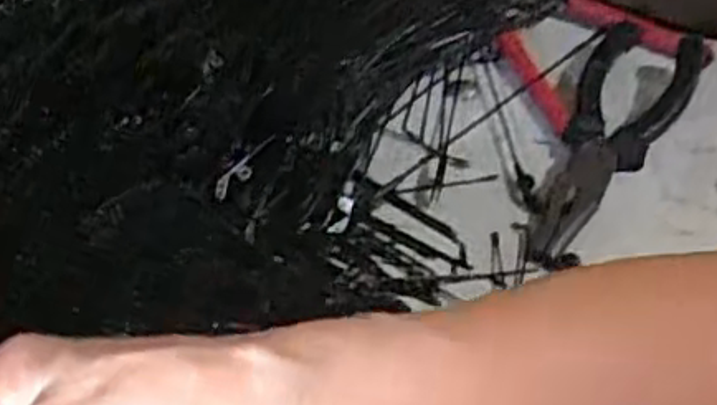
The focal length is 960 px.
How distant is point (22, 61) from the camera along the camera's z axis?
0.446m

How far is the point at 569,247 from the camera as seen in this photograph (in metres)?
0.447

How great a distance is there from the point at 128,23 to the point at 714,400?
295mm

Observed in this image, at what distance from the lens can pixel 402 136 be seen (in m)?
0.497

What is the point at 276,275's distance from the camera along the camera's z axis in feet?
1.378

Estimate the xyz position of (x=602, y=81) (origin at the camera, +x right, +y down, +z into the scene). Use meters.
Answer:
(0.131, -0.066, 0.535)

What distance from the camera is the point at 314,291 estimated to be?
0.421 meters

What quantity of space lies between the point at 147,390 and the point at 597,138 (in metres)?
0.293

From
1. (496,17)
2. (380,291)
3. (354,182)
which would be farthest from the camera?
(496,17)

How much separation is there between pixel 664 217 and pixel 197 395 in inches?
10.98

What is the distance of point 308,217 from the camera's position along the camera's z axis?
0.443m

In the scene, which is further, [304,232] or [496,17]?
[496,17]

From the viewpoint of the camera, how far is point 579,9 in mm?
578

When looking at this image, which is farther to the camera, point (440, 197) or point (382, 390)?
point (440, 197)

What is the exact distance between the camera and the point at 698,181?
49.1 cm

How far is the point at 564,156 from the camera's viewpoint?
1.615ft

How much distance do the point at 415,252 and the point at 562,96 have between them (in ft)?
0.464

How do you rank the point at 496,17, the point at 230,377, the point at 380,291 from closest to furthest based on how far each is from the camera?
the point at 230,377 → the point at 380,291 → the point at 496,17

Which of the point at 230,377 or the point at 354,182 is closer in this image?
the point at 230,377

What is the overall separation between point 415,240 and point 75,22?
0.194 meters

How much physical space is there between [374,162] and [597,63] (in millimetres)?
148

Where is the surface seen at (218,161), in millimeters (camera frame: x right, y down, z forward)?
(-63, -19, 431)

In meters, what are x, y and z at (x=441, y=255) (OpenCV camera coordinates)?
(0.037, 0.024, 0.443)
